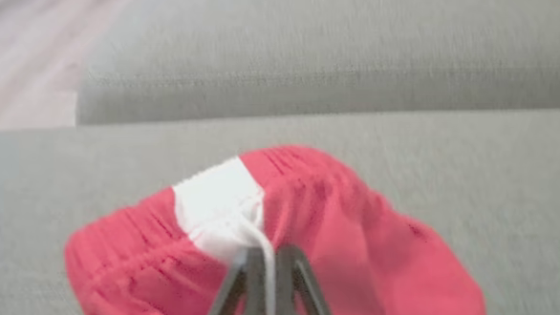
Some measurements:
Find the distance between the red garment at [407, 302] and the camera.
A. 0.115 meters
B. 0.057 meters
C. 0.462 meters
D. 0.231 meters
A
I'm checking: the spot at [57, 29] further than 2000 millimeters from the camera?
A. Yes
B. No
B
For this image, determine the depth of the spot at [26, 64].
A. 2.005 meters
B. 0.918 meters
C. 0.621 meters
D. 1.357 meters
D
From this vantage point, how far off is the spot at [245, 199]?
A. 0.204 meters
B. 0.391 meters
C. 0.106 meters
C
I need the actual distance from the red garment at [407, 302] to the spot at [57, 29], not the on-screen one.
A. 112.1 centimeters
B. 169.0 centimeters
B
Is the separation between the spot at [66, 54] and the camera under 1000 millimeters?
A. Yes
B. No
B
